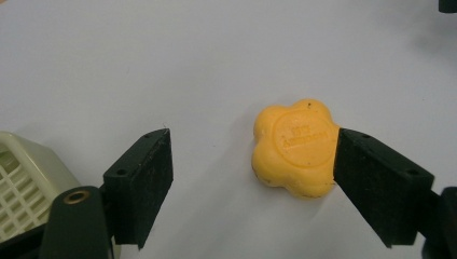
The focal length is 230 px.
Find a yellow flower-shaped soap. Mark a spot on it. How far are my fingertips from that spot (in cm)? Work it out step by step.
Where the fingertips would meet: at (248, 145), depth: about 11.4 cm
Yellow flower-shaped soap: at (295, 130), depth: about 14.2 cm
Forward = object depth - fingertip depth = 14.2 - 11.4 = 2.8 cm
Right of the fingertips: about 3.1 cm
Down from the fingertips: about -0.7 cm
Total distance = sqrt(forward^2 + right^2 + down^2) = sqrt(2.8^2 + 3.1^2 + (-0.7)^2) = 4.2 cm
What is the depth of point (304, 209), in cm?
15.5
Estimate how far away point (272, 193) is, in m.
0.160
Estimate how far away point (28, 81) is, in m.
0.215
